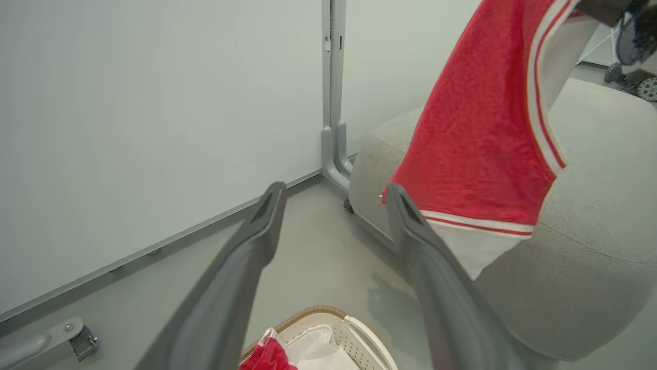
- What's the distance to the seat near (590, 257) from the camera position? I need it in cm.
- 34.7 cm
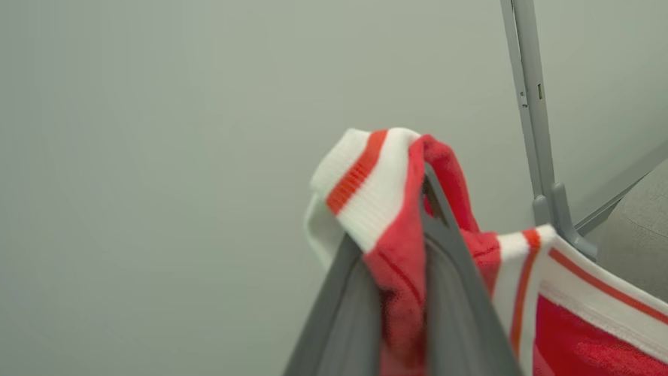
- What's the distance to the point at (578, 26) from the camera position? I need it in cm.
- 72.3 cm
